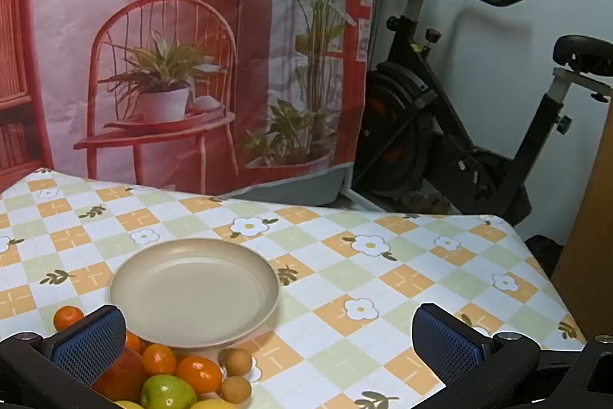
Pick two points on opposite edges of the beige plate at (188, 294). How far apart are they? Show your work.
Physical size ≈ 19.6 cm
Opposite edges: (108, 294), (278, 294)
Size in the image = 278 - 108 = 170 px
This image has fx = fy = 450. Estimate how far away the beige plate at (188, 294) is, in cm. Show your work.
Depth = focal length * physical size / size in the image = 450 * 19.6 / 170 = 51.9 cm
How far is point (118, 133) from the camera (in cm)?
108.4
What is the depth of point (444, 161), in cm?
139.7
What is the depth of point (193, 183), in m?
1.276
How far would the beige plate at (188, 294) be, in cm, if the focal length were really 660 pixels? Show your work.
Depth = focal length * physical size / size in the image = 660 * 19.6 / 170 = 76.1 cm
